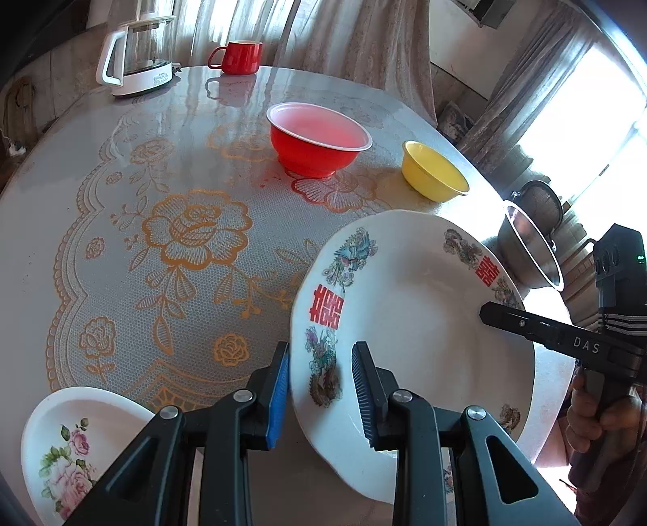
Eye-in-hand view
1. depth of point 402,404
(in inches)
approximately 2.8 inches
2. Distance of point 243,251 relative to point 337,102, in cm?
approximately 42.9 centimeters
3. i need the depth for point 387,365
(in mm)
approximately 152 millimeters
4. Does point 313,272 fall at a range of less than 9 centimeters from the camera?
no
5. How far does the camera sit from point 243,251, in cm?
approximately 17.7 centimeters
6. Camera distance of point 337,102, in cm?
approximately 41.4 centimeters
